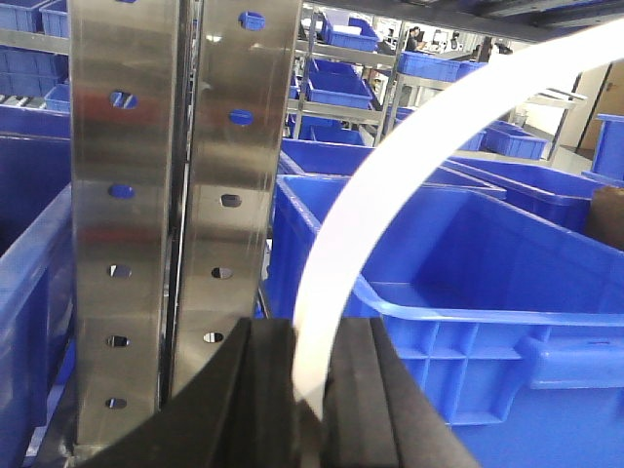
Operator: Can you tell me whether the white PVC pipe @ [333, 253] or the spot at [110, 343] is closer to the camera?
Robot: The white PVC pipe @ [333, 253]
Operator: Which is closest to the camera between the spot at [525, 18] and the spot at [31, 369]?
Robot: The spot at [31, 369]
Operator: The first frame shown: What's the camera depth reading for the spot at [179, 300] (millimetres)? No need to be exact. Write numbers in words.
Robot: Two hundred eighty-six millimetres
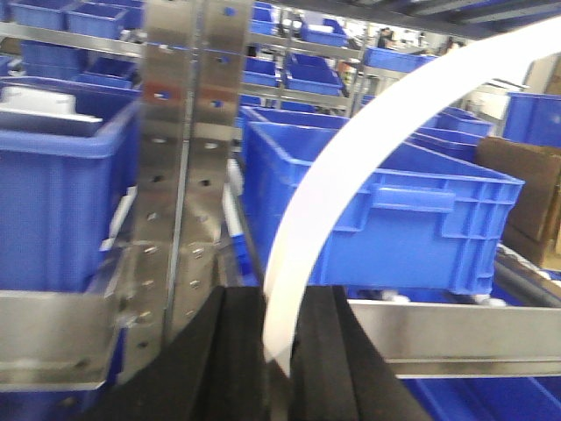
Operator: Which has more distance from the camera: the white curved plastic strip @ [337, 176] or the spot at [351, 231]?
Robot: The spot at [351, 231]
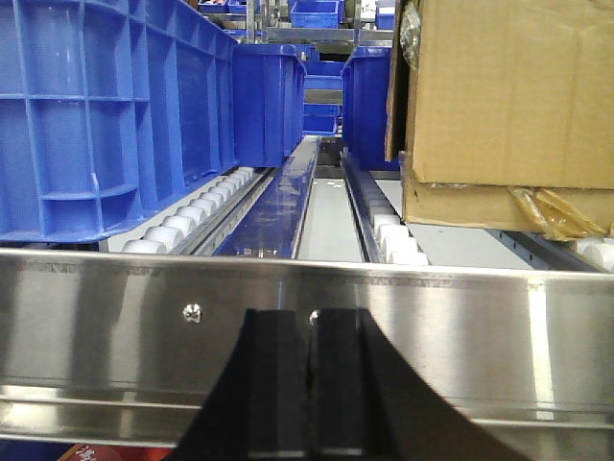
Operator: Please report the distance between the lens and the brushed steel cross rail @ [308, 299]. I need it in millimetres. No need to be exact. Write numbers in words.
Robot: Two hundred nineteen millimetres
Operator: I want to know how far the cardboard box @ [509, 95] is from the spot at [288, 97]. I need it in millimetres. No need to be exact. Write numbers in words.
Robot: Four hundred eighty-four millimetres
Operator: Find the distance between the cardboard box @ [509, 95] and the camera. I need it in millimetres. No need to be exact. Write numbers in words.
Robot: Three hundred twenty-seven millimetres
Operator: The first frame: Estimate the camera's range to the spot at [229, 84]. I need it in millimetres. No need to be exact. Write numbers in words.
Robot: Two hundred forty-three millimetres
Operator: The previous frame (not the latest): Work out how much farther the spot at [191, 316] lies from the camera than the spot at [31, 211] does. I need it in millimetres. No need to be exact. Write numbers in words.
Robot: One hundred seventy millimetres
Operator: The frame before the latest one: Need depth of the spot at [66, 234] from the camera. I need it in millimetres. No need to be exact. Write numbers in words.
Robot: Four hundred ten millimetres
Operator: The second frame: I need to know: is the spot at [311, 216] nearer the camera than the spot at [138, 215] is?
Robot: Yes
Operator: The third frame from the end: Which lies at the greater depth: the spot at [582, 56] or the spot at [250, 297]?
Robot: The spot at [250, 297]
